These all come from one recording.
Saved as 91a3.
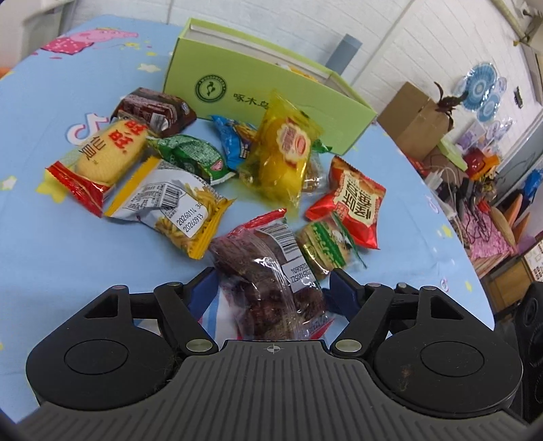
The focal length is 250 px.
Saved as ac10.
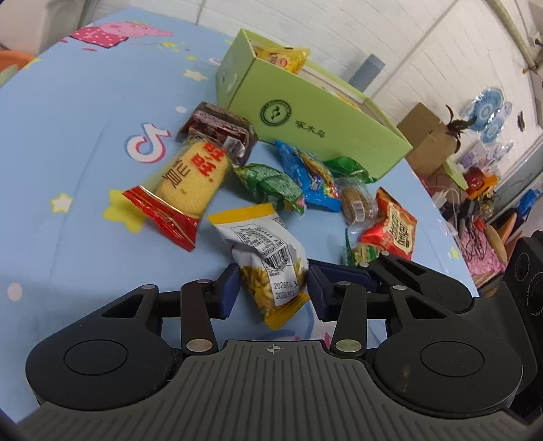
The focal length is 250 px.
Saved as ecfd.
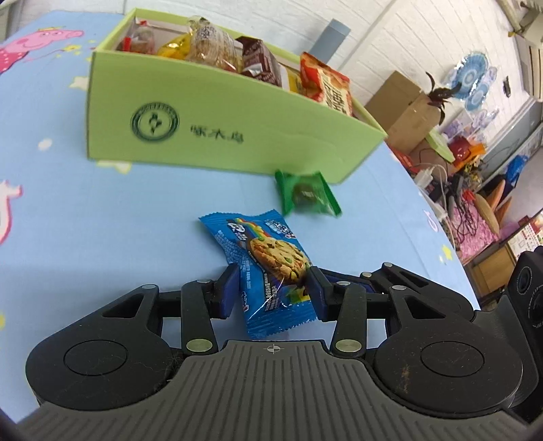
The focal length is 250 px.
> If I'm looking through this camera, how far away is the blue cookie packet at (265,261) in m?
0.138m
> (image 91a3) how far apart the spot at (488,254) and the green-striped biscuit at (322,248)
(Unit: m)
1.215m
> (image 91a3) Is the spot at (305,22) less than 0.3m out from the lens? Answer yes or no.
No
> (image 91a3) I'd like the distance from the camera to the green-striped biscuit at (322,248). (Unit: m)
0.205m
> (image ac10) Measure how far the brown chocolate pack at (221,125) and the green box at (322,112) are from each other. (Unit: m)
0.126m
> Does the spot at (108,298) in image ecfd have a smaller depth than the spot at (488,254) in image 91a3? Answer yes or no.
Yes
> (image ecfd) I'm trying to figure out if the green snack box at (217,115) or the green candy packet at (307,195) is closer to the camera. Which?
The green snack box
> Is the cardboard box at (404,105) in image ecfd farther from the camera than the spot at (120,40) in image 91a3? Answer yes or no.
Yes
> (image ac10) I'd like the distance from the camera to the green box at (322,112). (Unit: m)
0.275m
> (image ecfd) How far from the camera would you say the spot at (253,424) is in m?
0.036m
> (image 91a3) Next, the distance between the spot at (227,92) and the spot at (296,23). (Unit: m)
0.571m
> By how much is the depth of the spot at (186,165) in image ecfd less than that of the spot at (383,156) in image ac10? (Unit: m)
0.155m
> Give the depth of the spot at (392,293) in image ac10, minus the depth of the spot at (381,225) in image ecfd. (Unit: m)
-0.226m
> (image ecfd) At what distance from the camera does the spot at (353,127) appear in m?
0.228m
